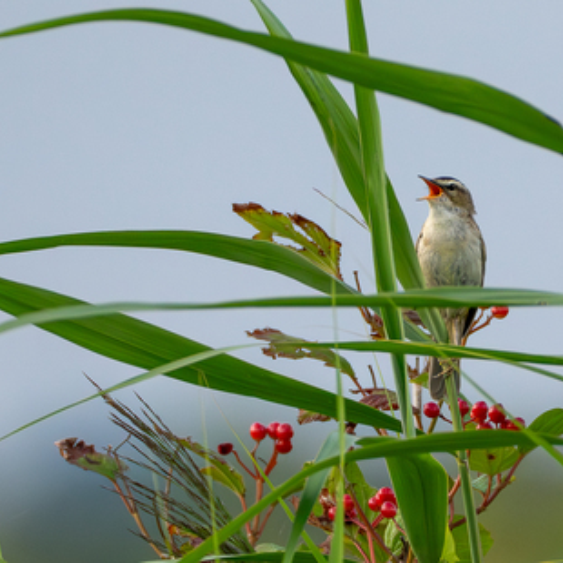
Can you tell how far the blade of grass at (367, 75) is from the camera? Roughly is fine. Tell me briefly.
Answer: Roughly 49 centimetres from the viewpoint.
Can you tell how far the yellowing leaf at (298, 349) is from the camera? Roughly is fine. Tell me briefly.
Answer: Roughly 64 centimetres from the viewpoint.
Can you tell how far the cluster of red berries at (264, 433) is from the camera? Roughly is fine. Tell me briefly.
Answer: Roughly 69 centimetres from the viewpoint.
